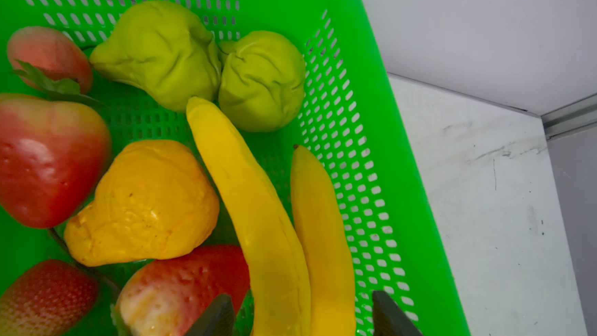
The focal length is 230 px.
If the long red strawberry at pixel 48,299 gets towed away from the middle of the image, which side goes first, left or right? Left.
Were the banana at pixel 317,218 swapped with the long red strawberry at pixel 48,299, would the banana at pixel 317,218 move toward the right side of the frame? No.
If paint floods the photo upward from the bottom, does the banana at pixel 317,218 stay clear of it longer than the long red strawberry at pixel 48,299? Yes.
